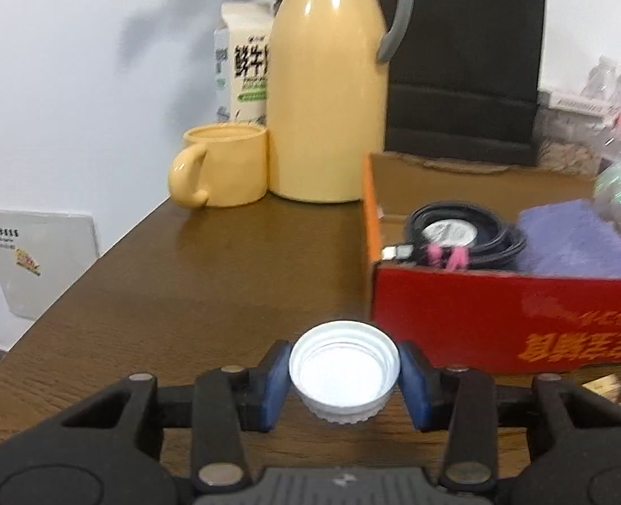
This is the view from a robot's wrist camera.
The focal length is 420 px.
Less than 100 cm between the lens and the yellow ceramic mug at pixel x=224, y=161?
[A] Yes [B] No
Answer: A
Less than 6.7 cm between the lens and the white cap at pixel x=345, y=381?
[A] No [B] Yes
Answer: A
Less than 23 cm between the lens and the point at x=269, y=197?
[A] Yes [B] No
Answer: B
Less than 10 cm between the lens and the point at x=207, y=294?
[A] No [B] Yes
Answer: A
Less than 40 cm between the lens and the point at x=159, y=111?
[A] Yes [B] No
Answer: B
